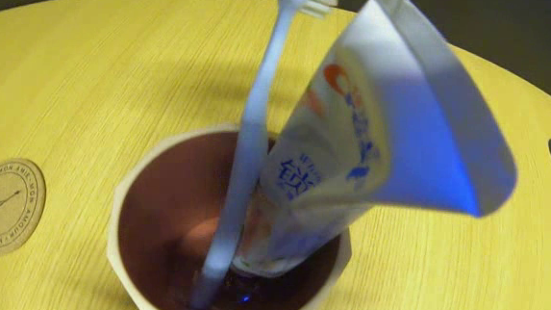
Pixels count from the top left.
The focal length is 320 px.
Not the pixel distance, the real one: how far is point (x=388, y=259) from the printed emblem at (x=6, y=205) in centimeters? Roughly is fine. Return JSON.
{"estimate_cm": 30}
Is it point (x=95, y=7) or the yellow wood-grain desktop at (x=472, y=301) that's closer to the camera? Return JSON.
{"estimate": "yellow wood-grain desktop at (x=472, y=301)"}
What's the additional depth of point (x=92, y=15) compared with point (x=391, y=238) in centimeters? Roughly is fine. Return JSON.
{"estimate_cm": 13}
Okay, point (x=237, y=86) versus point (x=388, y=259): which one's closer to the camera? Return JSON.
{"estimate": "point (x=388, y=259)"}
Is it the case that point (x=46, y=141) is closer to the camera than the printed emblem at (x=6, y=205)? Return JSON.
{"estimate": false}
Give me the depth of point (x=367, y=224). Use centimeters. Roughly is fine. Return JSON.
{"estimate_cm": 20}
